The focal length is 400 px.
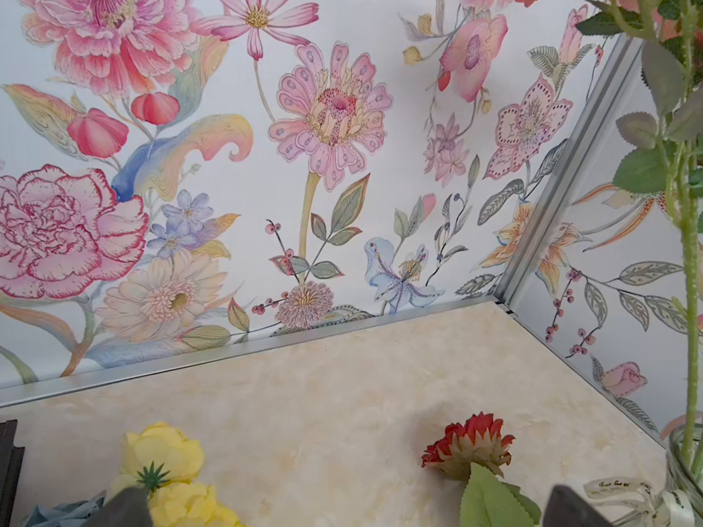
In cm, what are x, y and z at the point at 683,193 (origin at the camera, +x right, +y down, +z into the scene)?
(18.5, -3.6, 22.9)

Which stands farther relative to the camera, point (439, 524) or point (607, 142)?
point (607, 142)

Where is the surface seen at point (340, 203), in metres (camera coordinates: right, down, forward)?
(-0.015, -0.071, 0.525)

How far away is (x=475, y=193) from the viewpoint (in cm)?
65.3

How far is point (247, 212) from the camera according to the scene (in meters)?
0.463

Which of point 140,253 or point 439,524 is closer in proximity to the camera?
point 439,524

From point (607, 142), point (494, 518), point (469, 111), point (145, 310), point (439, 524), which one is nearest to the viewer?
point (494, 518)

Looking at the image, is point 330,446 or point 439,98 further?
point 439,98

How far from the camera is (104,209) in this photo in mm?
386

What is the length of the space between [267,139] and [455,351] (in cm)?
40.8

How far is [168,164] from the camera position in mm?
395

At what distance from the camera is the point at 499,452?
0.419 metres

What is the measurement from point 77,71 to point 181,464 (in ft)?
0.979

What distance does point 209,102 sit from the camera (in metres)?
0.388

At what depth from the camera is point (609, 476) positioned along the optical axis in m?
0.502

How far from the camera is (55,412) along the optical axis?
15.40 inches

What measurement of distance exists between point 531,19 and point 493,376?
0.458 m

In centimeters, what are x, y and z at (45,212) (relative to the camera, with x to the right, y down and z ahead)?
(-27.4, -4.2, 36.2)

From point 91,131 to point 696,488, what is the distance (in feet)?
1.608

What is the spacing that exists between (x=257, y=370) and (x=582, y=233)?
1.989 ft

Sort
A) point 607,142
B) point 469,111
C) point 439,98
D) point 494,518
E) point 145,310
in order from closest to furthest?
point 494,518 → point 145,310 → point 439,98 → point 469,111 → point 607,142

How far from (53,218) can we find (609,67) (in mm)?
781

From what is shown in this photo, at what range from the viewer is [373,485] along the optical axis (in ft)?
1.340
